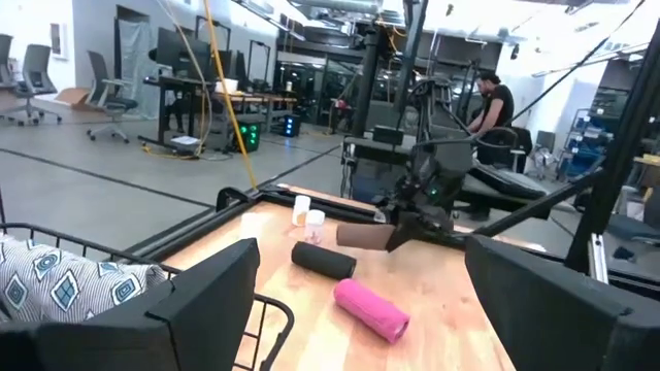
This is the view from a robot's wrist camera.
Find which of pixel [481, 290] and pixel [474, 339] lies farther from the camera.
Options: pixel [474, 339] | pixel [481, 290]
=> pixel [474, 339]
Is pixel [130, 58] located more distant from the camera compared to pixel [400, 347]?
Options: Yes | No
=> Yes
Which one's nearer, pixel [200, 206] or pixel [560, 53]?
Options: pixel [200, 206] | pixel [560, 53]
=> pixel [200, 206]
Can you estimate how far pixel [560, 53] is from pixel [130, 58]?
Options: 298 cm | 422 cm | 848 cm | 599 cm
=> 599 cm
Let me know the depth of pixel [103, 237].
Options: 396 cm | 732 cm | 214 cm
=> 214 cm
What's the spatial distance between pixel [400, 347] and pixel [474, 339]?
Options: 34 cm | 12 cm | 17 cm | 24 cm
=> 12 cm
